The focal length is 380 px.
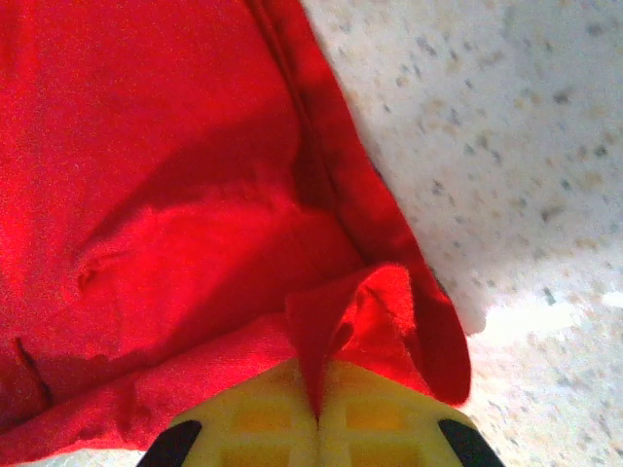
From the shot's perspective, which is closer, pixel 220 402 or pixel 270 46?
pixel 220 402

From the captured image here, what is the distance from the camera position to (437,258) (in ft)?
0.351

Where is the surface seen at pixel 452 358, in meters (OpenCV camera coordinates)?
(0.042, 0.036, 0.114)

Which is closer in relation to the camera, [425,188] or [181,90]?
[425,188]

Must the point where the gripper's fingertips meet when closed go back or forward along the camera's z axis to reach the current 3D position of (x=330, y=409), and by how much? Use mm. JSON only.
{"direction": "back", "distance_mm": 26}

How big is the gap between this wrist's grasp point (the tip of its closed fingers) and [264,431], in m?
0.034

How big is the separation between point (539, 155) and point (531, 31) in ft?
0.084

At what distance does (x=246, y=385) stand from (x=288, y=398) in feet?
0.034

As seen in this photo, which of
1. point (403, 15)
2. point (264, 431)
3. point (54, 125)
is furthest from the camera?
point (54, 125)

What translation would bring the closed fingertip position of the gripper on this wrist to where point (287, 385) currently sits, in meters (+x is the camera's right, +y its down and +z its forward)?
(-0.006, -0.005, -0.017)

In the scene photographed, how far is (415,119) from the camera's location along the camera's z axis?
0.313 feet

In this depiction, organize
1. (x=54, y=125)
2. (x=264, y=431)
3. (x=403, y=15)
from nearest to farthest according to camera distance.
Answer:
1. (x=264, y=431)
2. (x=403, y=15)
3. (x=54, y=125)

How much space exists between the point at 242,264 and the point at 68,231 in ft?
0.334

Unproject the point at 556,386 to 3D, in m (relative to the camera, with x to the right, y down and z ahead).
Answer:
(0.067, 0.041, 0.104)

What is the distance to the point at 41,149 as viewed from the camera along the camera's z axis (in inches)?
6.70

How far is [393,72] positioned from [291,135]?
0.033m

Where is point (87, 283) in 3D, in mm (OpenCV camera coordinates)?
(-118, 24, 198)

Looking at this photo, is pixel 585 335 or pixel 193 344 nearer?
pixel 585 335

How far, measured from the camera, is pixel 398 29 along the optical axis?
0.293 feet

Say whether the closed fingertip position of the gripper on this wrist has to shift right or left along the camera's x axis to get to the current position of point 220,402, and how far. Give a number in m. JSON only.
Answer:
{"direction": "left", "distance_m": 0.018}

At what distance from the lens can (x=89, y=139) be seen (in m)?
0.151

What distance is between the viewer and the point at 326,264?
0.120 metres

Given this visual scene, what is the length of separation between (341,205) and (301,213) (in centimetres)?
1.3

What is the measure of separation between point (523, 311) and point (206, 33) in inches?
4.64

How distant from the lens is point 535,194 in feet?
0.290

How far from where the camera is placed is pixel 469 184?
0.311ft

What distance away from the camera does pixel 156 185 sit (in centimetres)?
13.7
